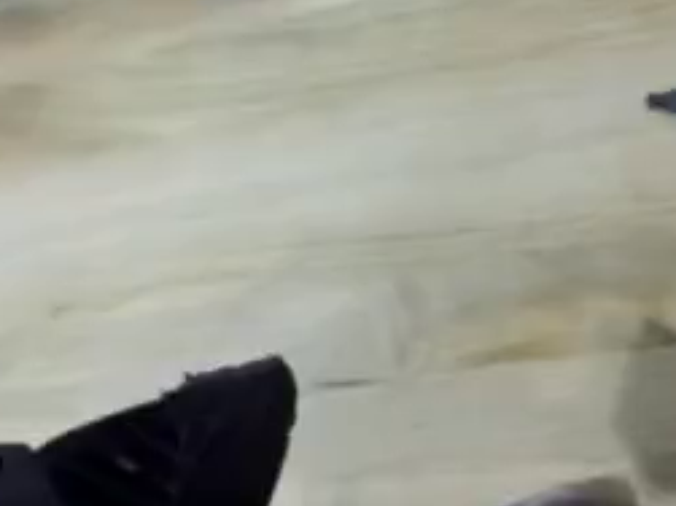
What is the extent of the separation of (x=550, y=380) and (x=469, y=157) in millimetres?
109

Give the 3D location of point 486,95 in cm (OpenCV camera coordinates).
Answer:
(6.8, -7.2, 44.9)

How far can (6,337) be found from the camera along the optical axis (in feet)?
1.88

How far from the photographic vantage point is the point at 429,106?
46.3 cm

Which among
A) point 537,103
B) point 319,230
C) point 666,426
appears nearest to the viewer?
point 666,426

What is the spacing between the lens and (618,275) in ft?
1.33

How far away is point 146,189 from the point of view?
539 mm

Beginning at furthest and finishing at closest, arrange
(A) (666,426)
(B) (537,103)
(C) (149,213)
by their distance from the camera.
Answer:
(C) (149,213)
(B) (537,103)
(A) (666,426)

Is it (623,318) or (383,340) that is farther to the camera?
(383,340)

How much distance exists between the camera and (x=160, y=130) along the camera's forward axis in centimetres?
54.1

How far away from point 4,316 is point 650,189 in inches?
14.19

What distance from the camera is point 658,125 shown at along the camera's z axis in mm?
407

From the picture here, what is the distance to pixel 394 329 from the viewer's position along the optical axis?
17.95 inches

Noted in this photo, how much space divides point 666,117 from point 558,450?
150 millimetres

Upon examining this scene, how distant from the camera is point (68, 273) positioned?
0.56 meters

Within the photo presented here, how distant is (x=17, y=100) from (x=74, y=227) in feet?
0.28

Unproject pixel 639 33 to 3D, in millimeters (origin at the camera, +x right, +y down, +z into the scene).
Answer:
(130, -95, 417)

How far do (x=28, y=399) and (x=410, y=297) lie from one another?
0.23 m

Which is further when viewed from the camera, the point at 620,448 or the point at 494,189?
the point at 494,189

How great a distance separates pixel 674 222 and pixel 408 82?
145 mm

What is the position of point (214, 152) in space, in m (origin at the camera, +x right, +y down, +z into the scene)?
(-0.060, -0.050, 0.521)

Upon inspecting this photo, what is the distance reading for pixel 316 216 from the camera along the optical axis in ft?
1.59

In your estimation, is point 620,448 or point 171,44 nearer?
point 620,448
